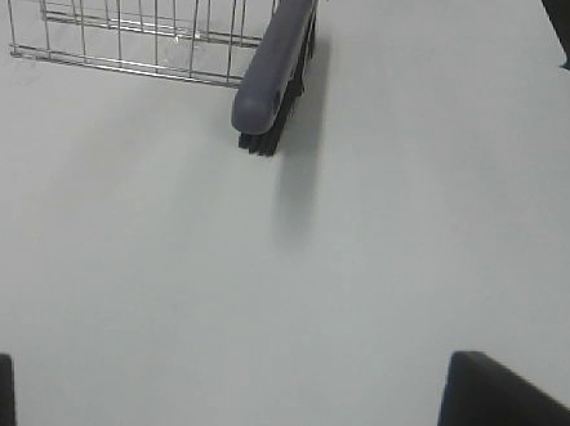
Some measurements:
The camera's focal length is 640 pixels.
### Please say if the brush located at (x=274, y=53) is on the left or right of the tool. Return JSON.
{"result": "right"}

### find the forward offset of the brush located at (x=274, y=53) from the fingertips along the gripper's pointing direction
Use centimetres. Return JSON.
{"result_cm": 36.9}

